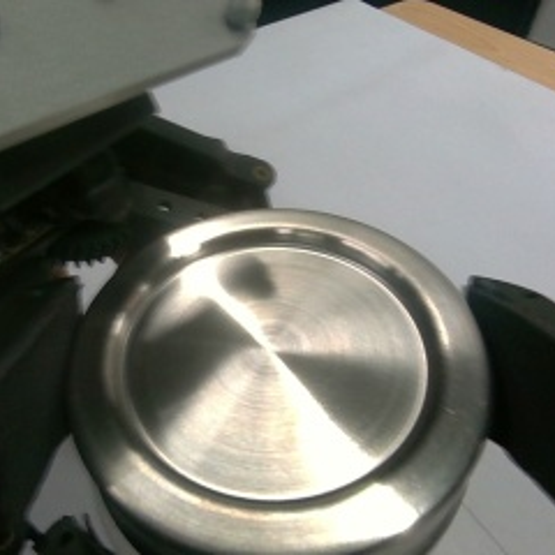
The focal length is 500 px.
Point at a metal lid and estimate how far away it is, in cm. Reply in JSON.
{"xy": [278, 401], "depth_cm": 7.7}
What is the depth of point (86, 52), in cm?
6.9
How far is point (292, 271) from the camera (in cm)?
9.0
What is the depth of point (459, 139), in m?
0.37
